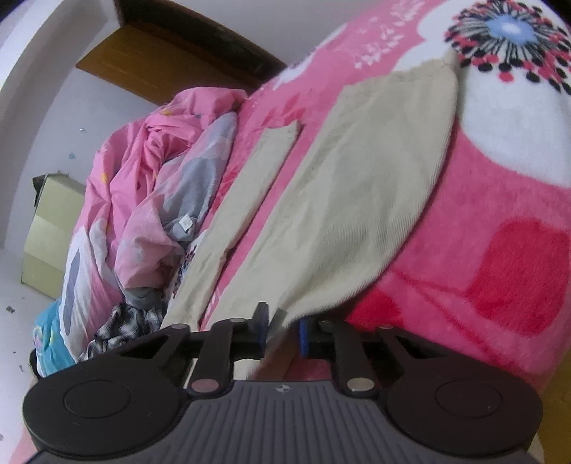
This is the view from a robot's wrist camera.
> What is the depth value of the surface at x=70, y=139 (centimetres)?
179.8 centimetres.
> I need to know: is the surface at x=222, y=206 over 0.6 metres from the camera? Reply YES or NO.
NO
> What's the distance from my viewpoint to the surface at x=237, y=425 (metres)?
The camera is 0.044 metres from the surface at x=237, y=425.
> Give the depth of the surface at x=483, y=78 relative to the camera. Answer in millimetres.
99 millimetres.
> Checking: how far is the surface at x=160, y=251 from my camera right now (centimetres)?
It's about 54.7 centimetres away.
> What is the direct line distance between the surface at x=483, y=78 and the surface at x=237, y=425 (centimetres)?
Best guess: 19.1 centimetres.
